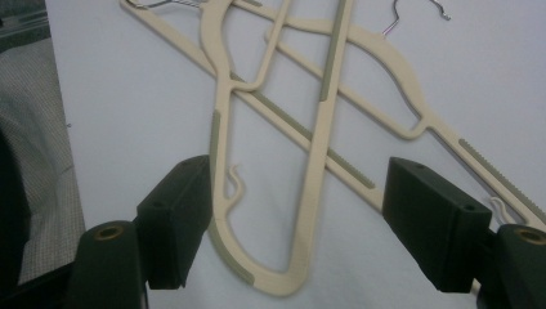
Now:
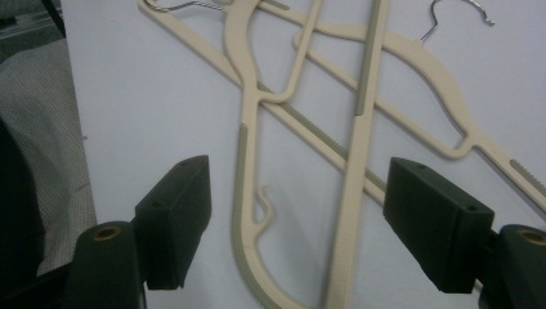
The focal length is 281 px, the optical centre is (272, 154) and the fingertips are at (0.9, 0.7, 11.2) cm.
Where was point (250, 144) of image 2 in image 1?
[223, 128]
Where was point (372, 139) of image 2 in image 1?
[335, 122]
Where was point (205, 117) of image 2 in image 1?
[181, 106]
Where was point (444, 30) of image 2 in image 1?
[405, 24]
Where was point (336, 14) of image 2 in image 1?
[306, 10]
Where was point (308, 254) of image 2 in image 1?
[274, 225]
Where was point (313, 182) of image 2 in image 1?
[280, 161]
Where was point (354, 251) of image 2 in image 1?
[316, 222]
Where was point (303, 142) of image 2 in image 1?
[271, 125]
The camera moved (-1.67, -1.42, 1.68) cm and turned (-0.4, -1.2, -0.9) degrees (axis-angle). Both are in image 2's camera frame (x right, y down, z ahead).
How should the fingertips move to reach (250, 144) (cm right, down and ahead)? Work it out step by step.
In image 1: (223, 128)
Lens distortion: small
Corrected for the turn = (223, 128) rotated by (0.4, 1.2, 0.9) degrees = (229, 125)
Shift in x = 229 - 250 = -21 px
Pixels from centre = 229 - 272 = -43 px
Depth = (focal length · move right - pixels from centre · move ahead) / shift = (281 · (-1.67) - (-43) · 1.68) / (-21) = (-469.27 - (-72.24)) / (-21) = -397.03 / (-21) = 18.9 cm
Right of the camera = (x - centre x) · depth / focal length = (250 - 272) · 18.9 / 281 = -1.5 cm
Down from the camera = (y - centre y) · depth / focal length = (144 - 154) · 18.9 / 281 = -0.7 cm
From the fingertips = (right, down, depth) - fingertips = (-1.5, -0.7, 18.9) - (0.9, 0.7, 11.2) = (-2.4, -1.4, 7.7) cm
Between the fingers? no
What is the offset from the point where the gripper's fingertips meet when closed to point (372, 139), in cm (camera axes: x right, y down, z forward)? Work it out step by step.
In image 1: (335, 122)
Lens distortion: small
Corrected for the turn = (335, 122) rotated by (0.4, 1.2, 0.9) degrees = (342, 121)
Shift in x = 342 - 372 = -30 px
Pixels from centre = 342 - 272 = 70 px
Depth = (focal length · move right - pixels from centre · move ahead) / shift = (281 · (-1.67) - 70 · 1.68) / (-30) = (-469.27 - 117.6) / (-30) = -586.87 / (-30) = 19.6 cm
Right of the camera = (x - centre x) · depth / focal length = (372 - 272) · 19.6 / 281 = 7.0 cm
Down from the camera = (y - centre y) · depth / focal length = (139 - 154) · 19.6 / 281 = -1.0 cm
From the fingertips = (right, down, depth) - fingertips = (7.0, -1.0, 19.6) - (0.9, 0.7, 11.2) = (6.1, -1.7, 8.4) cm
Between the fingers? no
